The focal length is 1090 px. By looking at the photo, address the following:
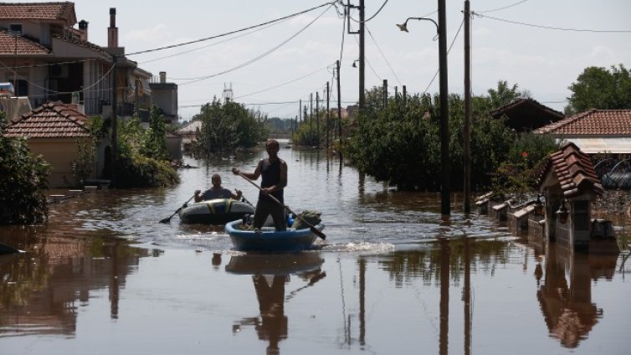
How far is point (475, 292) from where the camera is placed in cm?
1538

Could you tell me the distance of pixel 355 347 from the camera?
38.1 ft

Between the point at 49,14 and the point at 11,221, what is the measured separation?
3668 cm

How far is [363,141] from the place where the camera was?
143 ft

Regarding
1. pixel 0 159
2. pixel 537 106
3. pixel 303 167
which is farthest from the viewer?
pixel 303 167

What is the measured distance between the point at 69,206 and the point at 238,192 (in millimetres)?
7931

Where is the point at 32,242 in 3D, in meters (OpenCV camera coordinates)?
(-5.75, 1.32, 22.12)

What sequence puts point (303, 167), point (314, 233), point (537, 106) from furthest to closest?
point (303, 167) → point (537, 106) → point (314, 233)

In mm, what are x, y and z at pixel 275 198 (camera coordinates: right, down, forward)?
(-724, 388, 19844)

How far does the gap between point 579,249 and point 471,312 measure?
6.36 m

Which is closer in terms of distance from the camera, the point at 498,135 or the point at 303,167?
the point at 498,135

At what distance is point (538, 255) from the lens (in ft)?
64.9

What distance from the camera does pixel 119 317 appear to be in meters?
13.3

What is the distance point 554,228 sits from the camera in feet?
70.4

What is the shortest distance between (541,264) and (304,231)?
441cm

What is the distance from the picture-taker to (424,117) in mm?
41594

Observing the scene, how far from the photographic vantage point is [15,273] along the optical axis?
685 inches

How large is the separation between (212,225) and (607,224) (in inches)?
409

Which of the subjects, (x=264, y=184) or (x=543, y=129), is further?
(x=543, y=129)

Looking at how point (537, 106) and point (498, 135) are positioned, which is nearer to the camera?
point (498, 135)

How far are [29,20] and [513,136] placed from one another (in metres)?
29.4

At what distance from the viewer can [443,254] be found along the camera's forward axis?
2044 cm

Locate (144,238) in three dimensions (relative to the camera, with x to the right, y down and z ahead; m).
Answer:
(-3.74, 1.33, 23.83)
